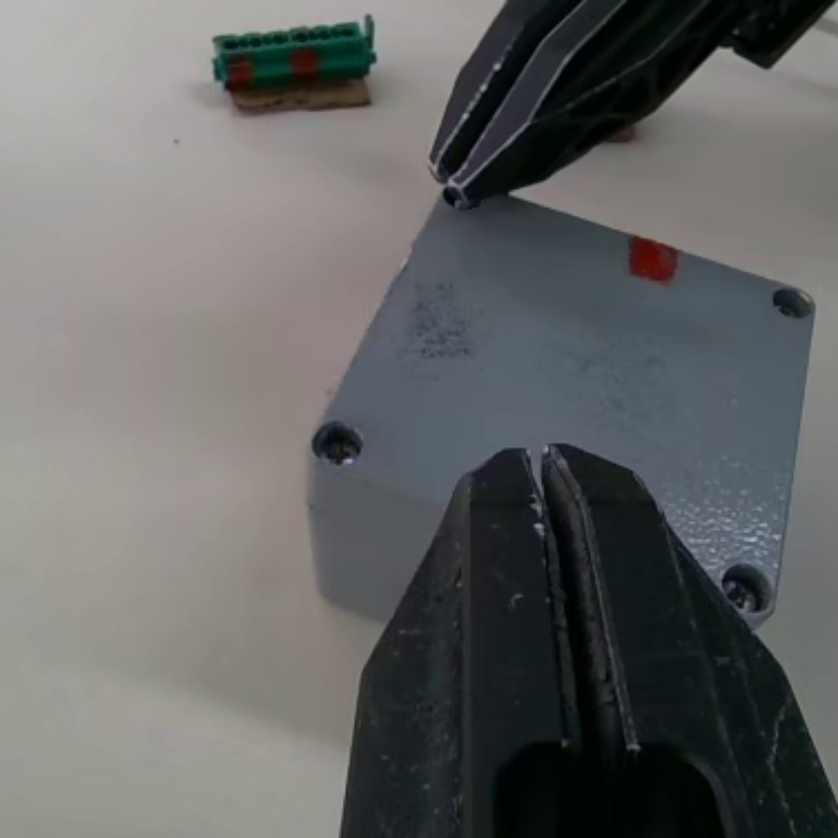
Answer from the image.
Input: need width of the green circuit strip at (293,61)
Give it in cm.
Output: 1.5cm
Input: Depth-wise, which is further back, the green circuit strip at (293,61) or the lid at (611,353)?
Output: The green circuit strip
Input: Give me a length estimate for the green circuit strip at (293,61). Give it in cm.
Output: 4.5cm
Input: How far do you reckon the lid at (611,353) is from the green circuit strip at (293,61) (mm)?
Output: 149mm
